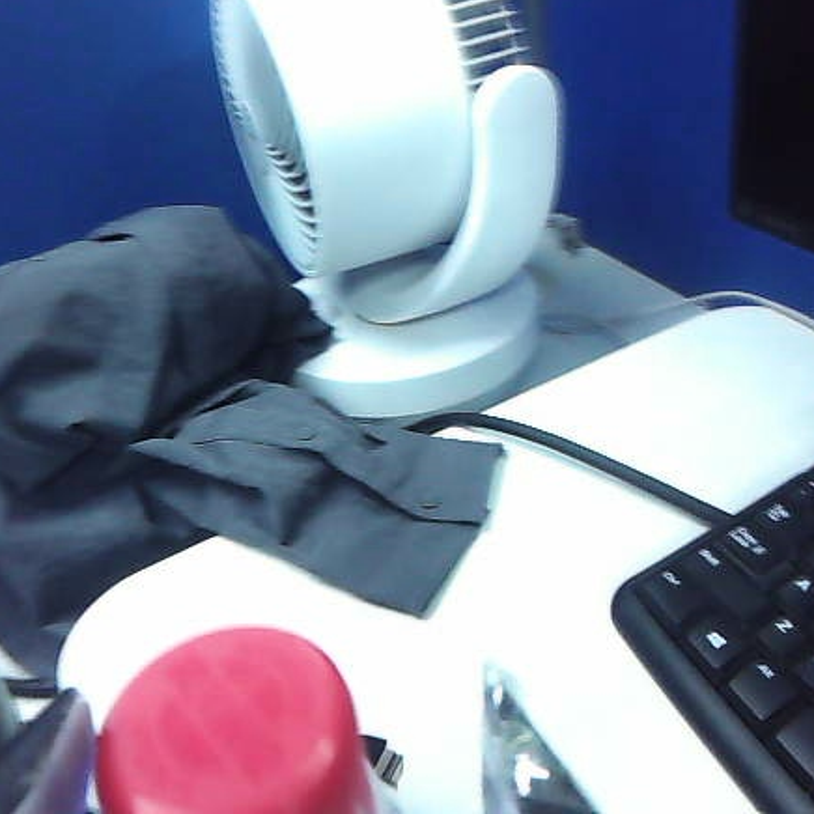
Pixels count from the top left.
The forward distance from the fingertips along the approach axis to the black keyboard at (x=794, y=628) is 16.7 cm.
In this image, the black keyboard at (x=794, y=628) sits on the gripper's right.
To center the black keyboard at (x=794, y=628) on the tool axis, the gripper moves 17.1 cm right and 17.6 cm down.
